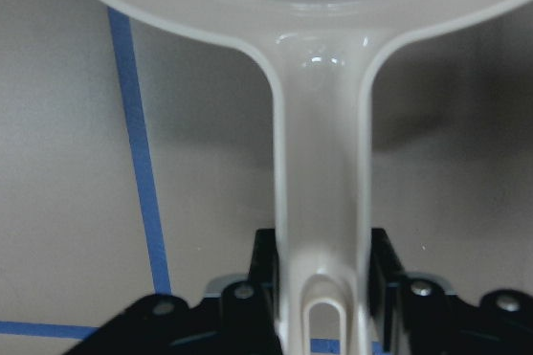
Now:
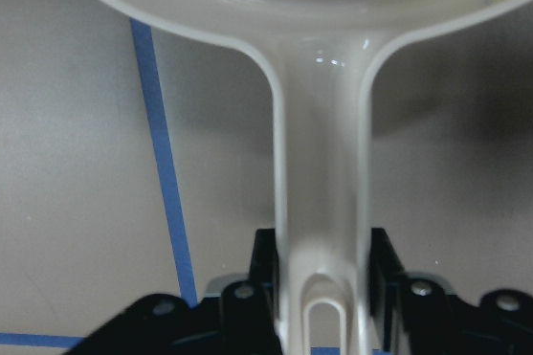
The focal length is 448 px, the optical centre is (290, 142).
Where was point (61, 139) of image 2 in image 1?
[32, 112]
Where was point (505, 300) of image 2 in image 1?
on the gripper
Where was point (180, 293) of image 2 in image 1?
[151, 282]
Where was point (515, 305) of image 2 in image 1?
on the gripper
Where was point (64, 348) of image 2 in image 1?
[30, 337]
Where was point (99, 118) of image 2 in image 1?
[72, 91]
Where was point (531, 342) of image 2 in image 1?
on the gripper
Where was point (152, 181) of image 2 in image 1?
[127, 161]
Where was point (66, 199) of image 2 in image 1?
[35, 177]
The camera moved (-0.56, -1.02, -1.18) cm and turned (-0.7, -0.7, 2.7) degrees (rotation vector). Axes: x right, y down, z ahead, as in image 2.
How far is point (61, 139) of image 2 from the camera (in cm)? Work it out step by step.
In image 1: (32, 112)
Lens distortion: small
Without the rotation = (32, 112) rotated by (0.7, 0.7, -2.7) degrees = (38, 119)
Disparity in x = 38 - 61 = -23 px
Pixels from centre = 38 - 290 = -252 px
Depth = (focal length * move right - pixels from centre * move ahead) / disparity = (448 * (-0.56) - (-252) * (-1.18)) / (-23) = (-250.88 - 297.36) / (-23) = -548.24 / (-23) = 23.8 cm
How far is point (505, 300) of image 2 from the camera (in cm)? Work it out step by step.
In image 1: it moves with the camera, so can't triangulate
Estimated depth ≈ 10.3 cm
